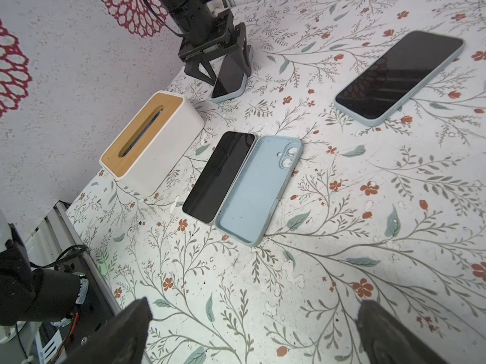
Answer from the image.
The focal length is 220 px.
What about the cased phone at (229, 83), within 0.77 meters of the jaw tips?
yep
